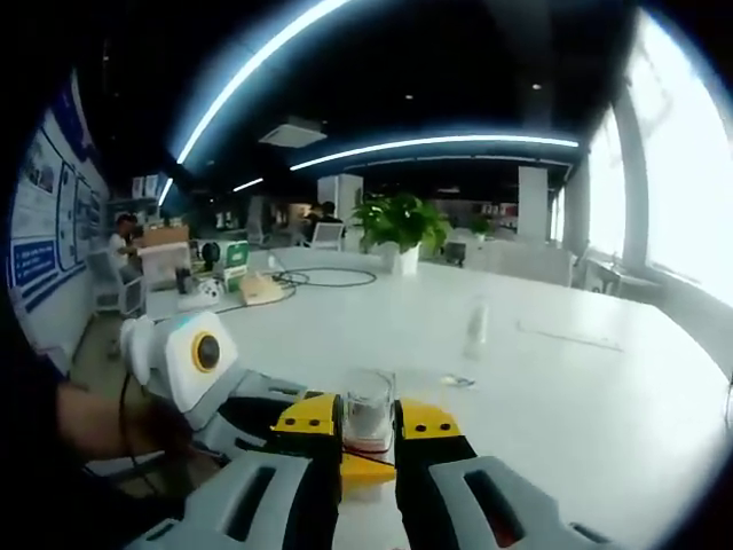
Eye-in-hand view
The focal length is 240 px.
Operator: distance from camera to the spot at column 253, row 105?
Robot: 2.31 m or so.
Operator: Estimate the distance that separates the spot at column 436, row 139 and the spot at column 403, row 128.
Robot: The distance is about 0.54 m.
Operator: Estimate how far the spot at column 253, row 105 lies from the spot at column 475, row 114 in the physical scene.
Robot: Roughly 3.00 m.
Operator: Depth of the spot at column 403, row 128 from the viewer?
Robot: Depth: 3.20 m.
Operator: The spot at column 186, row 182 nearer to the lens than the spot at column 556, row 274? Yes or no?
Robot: no
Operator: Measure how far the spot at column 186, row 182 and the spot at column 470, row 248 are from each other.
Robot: It's about 5.77 m.
